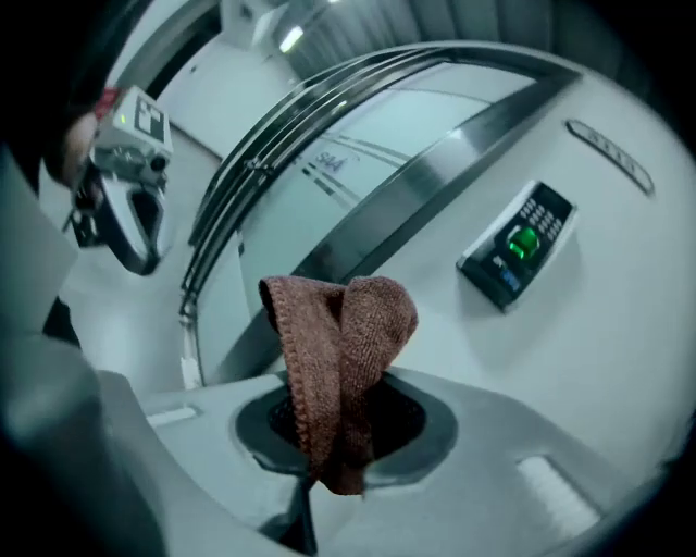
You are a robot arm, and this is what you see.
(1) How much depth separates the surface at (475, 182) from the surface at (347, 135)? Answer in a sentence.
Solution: The additional distance from the camera to the surface at (347, 135), beyond the surface at (475, 182), is 344 mm.
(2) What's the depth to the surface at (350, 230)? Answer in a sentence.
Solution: The depth of the surface at (350, 230) is 248 mm.
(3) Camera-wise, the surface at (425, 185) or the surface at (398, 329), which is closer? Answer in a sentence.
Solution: In the comparison between the surface at (425, 185) and the surface at (398, 329), the closer to the camera is the surface at (398, 329).
